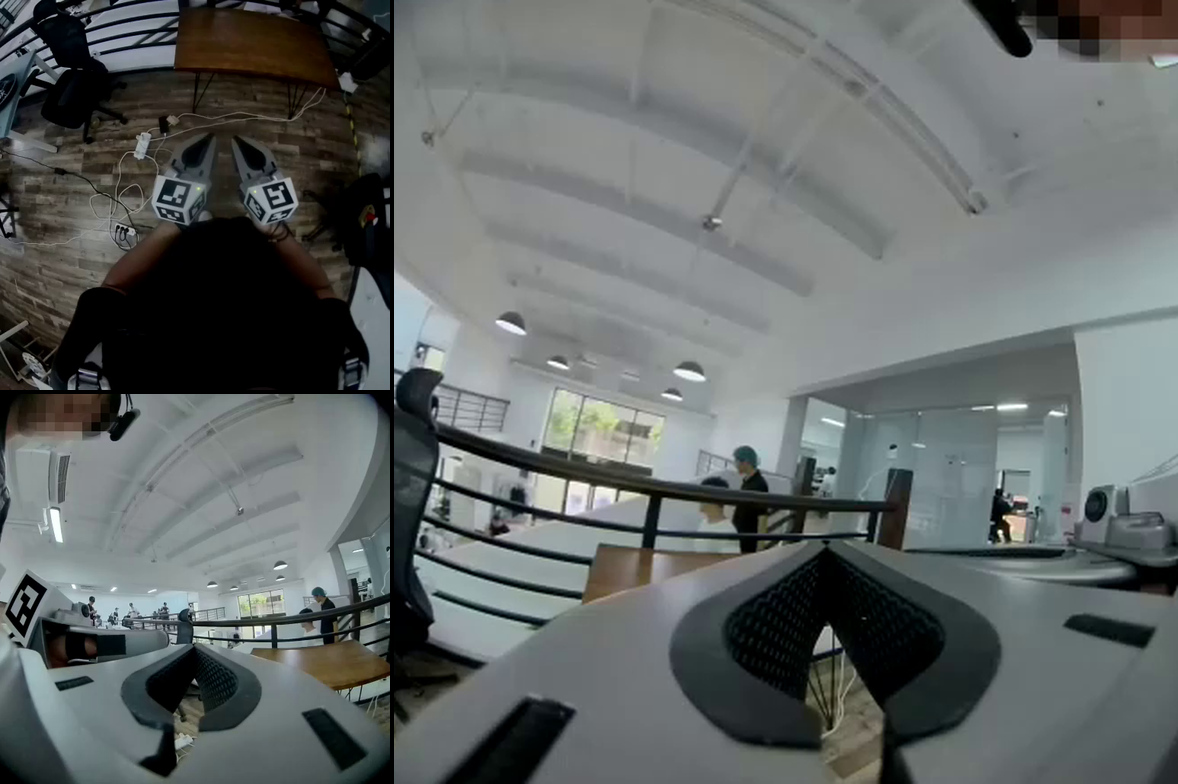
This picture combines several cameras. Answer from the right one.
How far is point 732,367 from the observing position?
257.50 inches

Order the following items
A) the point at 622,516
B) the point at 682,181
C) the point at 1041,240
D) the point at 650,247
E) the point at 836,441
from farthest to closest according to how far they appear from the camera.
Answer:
the point at 836,441
the point at 650,247
the point at 682,181
the point at 622,516
the point at 1041,240

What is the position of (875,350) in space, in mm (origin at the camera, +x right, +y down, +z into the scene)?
(841, -404, 2434)

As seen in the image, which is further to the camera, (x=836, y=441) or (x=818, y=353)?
(x=836, y=441)

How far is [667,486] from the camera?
1.159 metres

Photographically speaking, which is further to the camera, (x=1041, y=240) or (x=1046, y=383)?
(x=1046, y=383)

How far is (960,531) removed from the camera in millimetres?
2855

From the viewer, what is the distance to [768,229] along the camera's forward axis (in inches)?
121.86

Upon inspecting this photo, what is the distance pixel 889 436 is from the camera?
4.477m

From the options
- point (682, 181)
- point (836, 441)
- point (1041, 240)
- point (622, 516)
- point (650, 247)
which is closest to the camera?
point (1041, 240)

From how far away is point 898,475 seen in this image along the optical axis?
190.2 cm

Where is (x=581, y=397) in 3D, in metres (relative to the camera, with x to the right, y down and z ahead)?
(-5.130, 0.056, 6.074)

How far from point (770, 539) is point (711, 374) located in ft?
19.692

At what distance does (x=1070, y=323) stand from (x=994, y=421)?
7.876 ft

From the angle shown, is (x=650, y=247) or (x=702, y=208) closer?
(x=702, y=208)

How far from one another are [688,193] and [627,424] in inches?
219.09

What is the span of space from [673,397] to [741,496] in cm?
573.3

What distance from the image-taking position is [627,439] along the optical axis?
21.099 feet

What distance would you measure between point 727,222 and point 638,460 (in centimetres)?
573.3

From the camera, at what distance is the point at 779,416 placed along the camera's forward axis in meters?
4.490

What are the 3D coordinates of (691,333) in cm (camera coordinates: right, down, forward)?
(-202.9, -125.4, 573.6)

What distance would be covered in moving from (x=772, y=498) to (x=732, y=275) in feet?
11.854

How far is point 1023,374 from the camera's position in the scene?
262.4 cm
